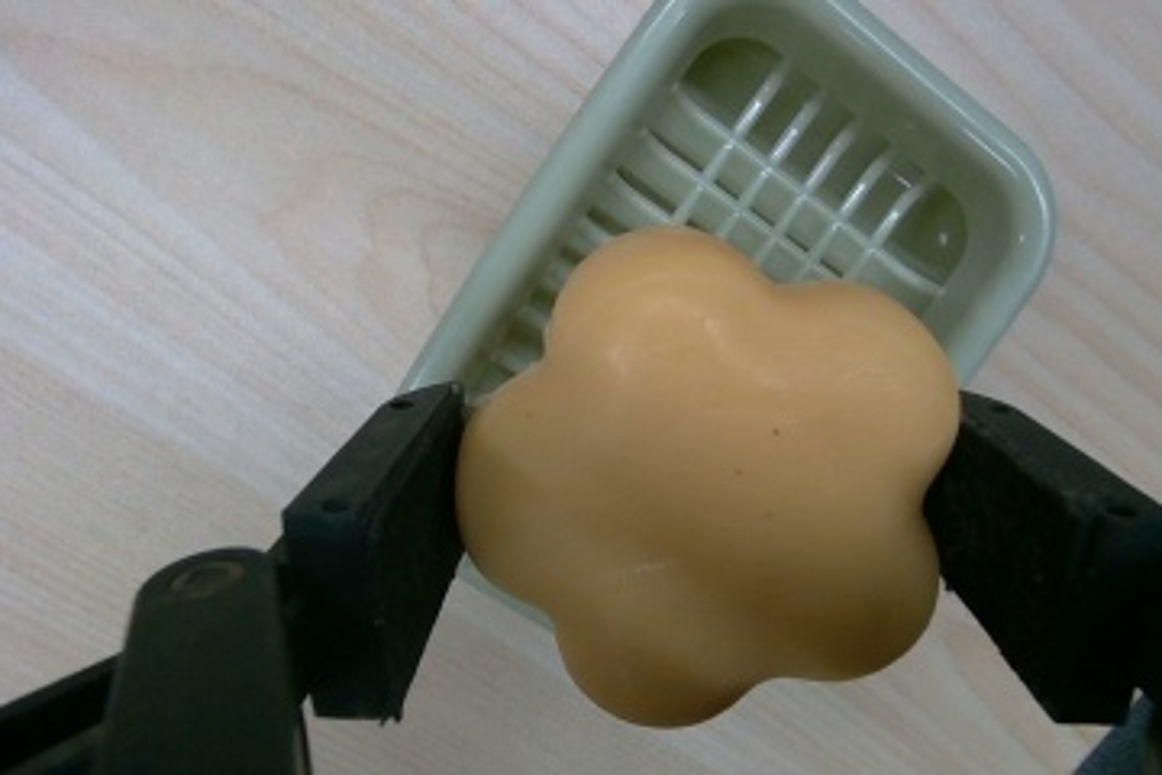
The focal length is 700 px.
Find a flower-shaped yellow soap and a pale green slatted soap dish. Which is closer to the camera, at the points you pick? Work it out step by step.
Flower-shaped yellow soap: pixel (702, 460), depth ≈ 6.9 cm
Pale green slatted soap dish: pixel (769, 130), depth ≈ 13.9 cm
Comparison: 6.9 < 13.9
Closer to the camera: flower-shaped yellow soap
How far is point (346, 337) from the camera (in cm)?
15.3
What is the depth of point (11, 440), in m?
0.15
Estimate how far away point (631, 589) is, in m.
0.07
